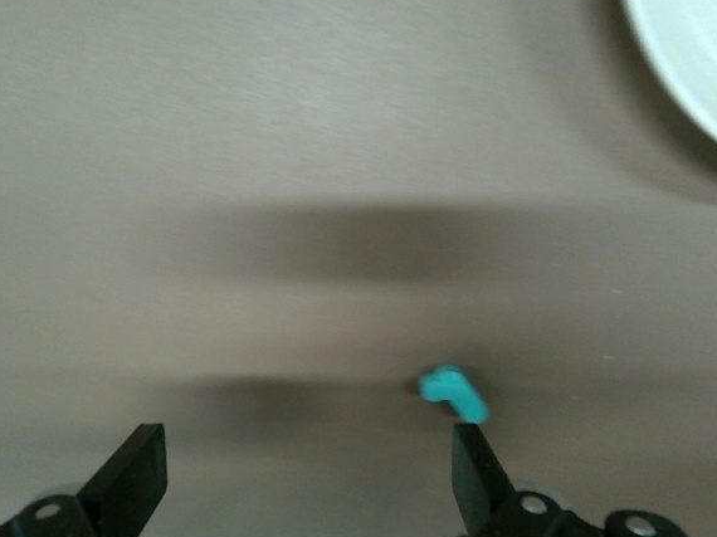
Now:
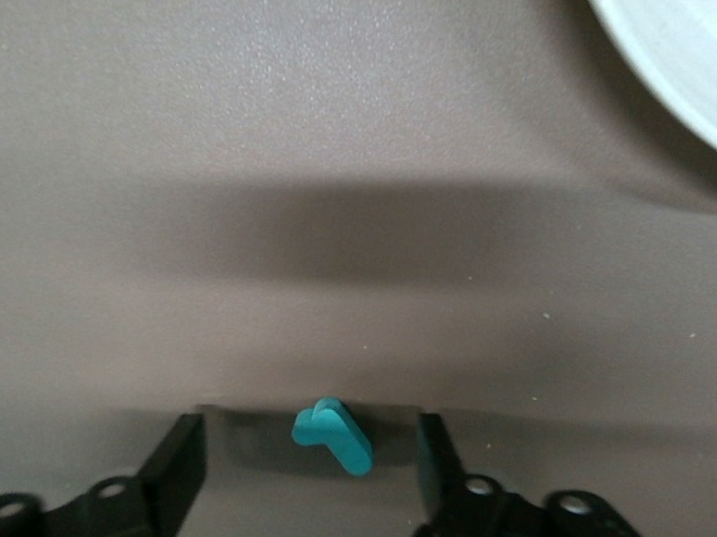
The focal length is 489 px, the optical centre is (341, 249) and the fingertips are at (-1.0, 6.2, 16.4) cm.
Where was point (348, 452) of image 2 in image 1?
[470, 405]
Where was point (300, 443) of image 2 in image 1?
[429, 399]
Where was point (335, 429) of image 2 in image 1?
[460, 388]
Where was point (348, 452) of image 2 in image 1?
[470, 405]
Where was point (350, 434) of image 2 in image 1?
[472, 391]
